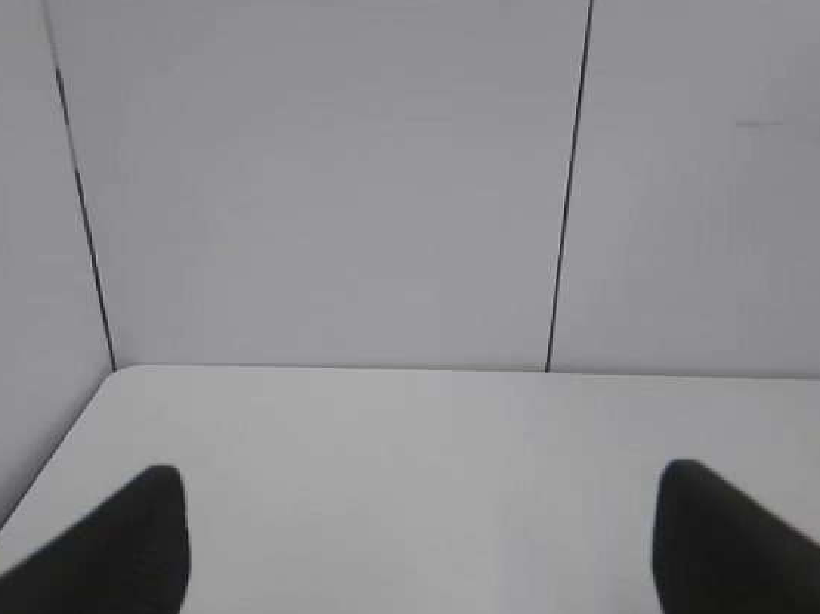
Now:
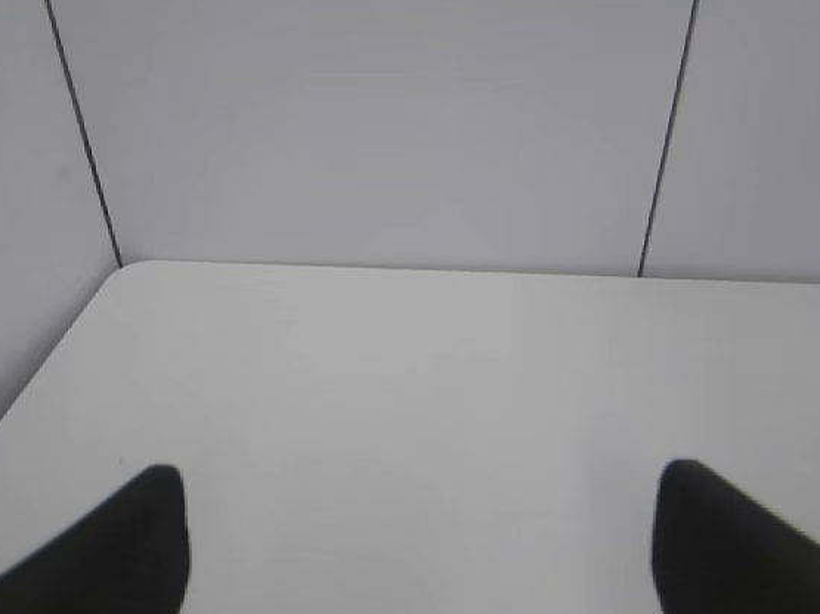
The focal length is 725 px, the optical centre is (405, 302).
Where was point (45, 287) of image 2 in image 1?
[54, 390]
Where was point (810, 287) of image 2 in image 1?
[680, 378]
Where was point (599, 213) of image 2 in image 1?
[512, 321]
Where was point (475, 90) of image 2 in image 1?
[409, 228]
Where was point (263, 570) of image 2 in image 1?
[246, 610]
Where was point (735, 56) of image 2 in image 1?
[603, 204]
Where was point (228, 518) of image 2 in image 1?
[216, 572]
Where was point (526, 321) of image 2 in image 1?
[456, 409]
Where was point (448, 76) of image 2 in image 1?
[388, 217]
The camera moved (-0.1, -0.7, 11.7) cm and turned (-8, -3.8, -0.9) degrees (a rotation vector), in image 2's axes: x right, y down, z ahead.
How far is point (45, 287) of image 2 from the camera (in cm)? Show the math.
In image 1: (54, 390)
Lens distortion: small
With the camera's turn undone = (54, 390) rotated by (8, 3.8, 0.9) degrees = (113, 282)
Shift in x = 113 - 45 = 68 px
Pixels from centre = 113 - 405 = -292 px
Depth = (focal length × move right - pixels from centre × move ahead) / shift = (725 × (-0.1) - (-292) × 11.7) / 68 = (-72.5 - (-3416.4)) / 68 = 3343.9 / 68 = 49.2 cm
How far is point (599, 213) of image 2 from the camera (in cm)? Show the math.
In image 1: (512, 321)
Lens distortion: small
With the camera's turn undone = (512, 321) rotated by (8, 3.8, 0.9) degrees = (563, 221)
Shift in x = 563 - 599 = -36 px
Pixels from centre = 563 - 405 = 158 px
Depth = (focal length × move right - pixels from centre × move ahead) / shift = (725 × (-0.1) - 158 × 11.7) / (-36) = (-72.5 - 1848.6) / (-36) = -1921.1 / (-36) = 53.4 cm
